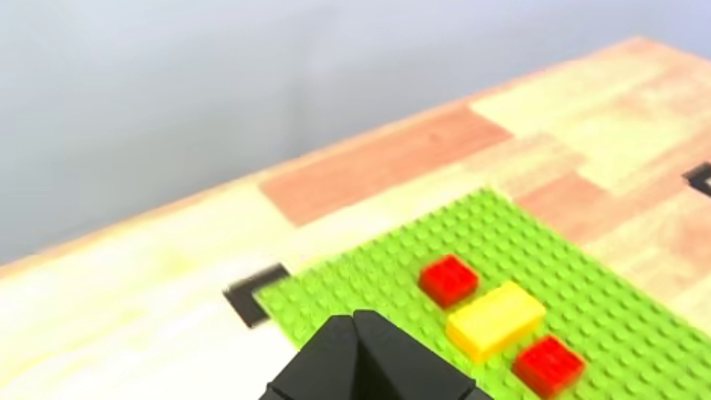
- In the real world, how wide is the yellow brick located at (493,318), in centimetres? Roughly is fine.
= 4
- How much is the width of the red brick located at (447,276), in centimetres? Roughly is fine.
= 4
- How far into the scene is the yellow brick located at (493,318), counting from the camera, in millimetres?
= 414
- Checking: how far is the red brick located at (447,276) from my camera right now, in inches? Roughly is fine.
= 17
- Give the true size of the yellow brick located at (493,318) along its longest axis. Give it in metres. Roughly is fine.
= 0.07
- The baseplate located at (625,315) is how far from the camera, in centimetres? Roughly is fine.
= 44
